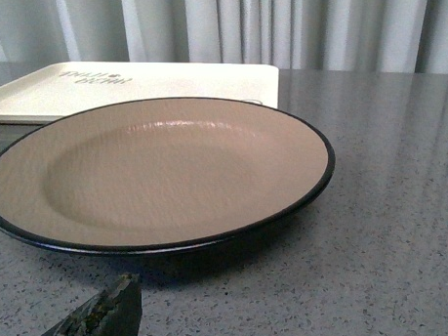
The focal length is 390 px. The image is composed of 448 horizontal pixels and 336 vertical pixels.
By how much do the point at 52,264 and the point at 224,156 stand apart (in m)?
0.149

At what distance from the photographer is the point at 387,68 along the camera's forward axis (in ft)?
2.243

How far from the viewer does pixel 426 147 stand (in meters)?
0.383

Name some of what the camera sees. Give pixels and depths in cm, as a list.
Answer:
- tray (122, 86): 60.4 cm
- plate (157, 169): 31.3 cm

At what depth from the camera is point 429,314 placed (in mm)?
188

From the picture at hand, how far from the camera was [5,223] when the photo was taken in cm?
20.0

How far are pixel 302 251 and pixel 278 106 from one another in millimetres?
311

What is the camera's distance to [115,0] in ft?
2.408

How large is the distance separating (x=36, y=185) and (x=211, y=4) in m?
0.529

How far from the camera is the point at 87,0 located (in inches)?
28.50

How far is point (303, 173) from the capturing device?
247 mm

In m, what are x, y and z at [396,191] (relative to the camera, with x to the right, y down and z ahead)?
(0.142, 0.019, 0.307)

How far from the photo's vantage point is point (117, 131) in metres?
0.340

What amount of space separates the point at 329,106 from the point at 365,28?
0.823 ft

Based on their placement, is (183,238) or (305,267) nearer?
(183,238)

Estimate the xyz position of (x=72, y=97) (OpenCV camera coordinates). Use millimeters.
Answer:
(-207, -96, 563)

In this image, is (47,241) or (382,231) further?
(382,231)

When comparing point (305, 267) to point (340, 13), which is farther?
point (340, 13)
